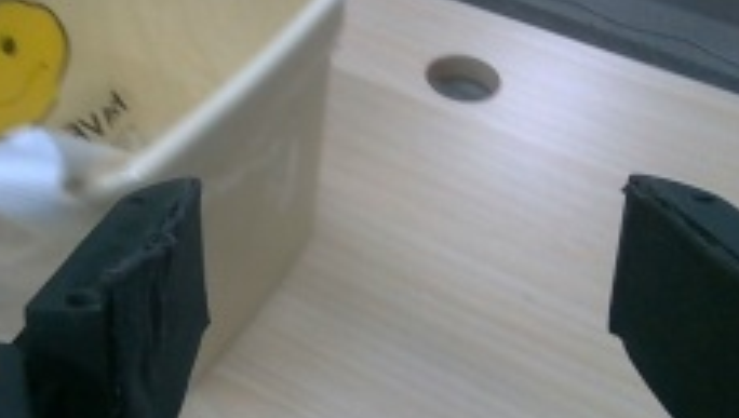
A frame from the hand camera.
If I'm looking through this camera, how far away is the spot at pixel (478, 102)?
Estimated at 18.6 inches.
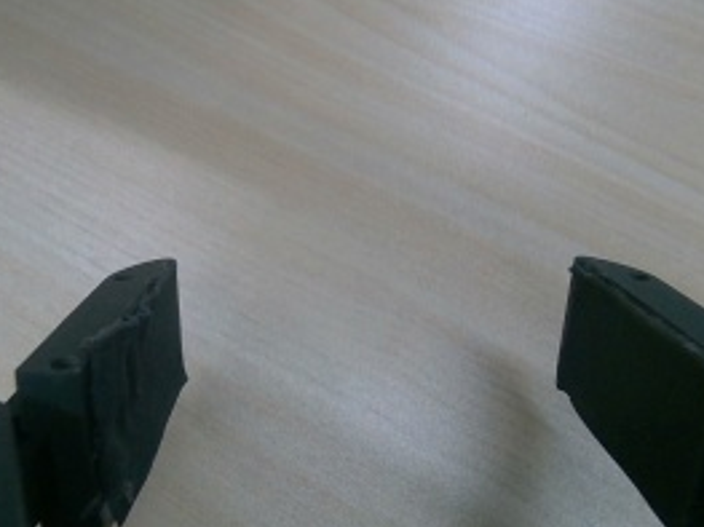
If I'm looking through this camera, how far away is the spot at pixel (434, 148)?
Estimated at 5.8 inches.
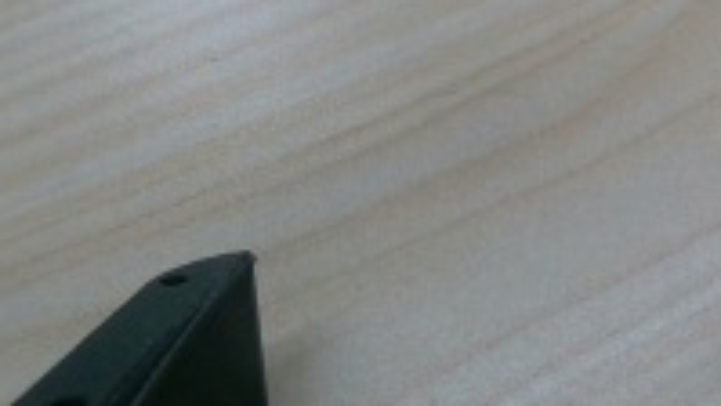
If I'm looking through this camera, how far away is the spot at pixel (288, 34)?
Estimated at 5.6 inches.
